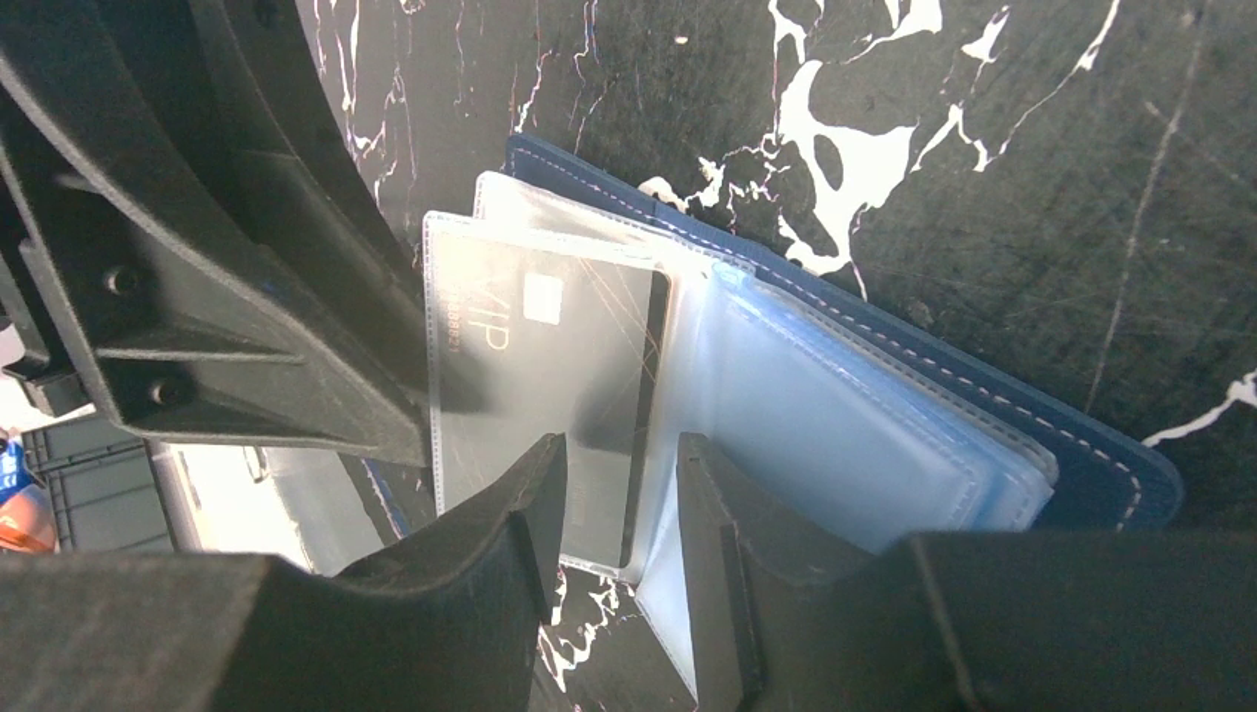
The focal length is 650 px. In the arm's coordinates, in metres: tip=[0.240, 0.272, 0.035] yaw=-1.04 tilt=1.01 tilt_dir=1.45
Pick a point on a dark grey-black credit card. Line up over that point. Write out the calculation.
Dark grey-black credit card: at (547, 318)
Going straight down, the gripper lands at: (604, 435)
Offset right in the image ≈ -0.008 m
Offset up in the image ≈ 0.028 m
Image right, in the arm's axes = (cos(yaw), sin(yaw)) = (cos(-1.04), sin(-1.04)) = (0.506, -0.862)
Image up, in the arm's axes = (-sin(yaw), cos(yaw)) = (0.862, 0.506)
Move = offset right * image right + offset up * image up = -0.008 * (0.506, -0.862) + 0.028 * (0.862, 0.506) = (0.020, 0.021) m
New position = tip + move = (0.240, 0.272) + (0.020, 0.021) = (0.260, 0.293) m
Distance to move = sqrt(0.020^2 + 0.021^2) = 0.029 m
Lined up to begin with (within 0.02 m)? 0.029 >= 0.02, so no
